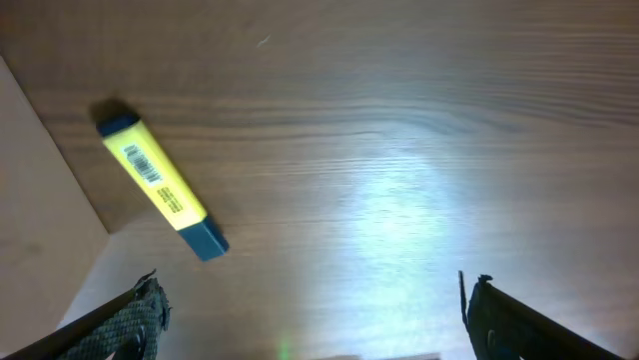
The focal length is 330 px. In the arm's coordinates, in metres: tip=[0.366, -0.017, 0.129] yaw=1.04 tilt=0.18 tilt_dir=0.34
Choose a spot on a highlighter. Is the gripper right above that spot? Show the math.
Highlighter: at (130, 141)
Spot straight below the gripper: (288, 123)
Gap right in the image ≈ -0.094 m
Gap up in the image ≈ 0.000 m
Image right, in the arm's axes = (cos(yaw), sin(yaw)) = (cos(1.04), sin(1.04)) = (0.506, 0.862)
Image up, in the arm's axes = (-sin(yaw), cos(yaw)) = (-0.862, 0.506)
Move = gap right × image right + gap up × image up = -0.094 × (0.506, 0.862) + 0.000 × (-0.862, 0.506) = (-0.048, -0.081) m
New position = tip + move = (0.366, -0.017) + (-0.048, -0.081) = (0.318, -0.098) m
Length of the move = √((-0.048)² + (-0.081)²) = 0.094 m
Lined up (within 0.02 m)? 0.094 ≥ 0.02, so no
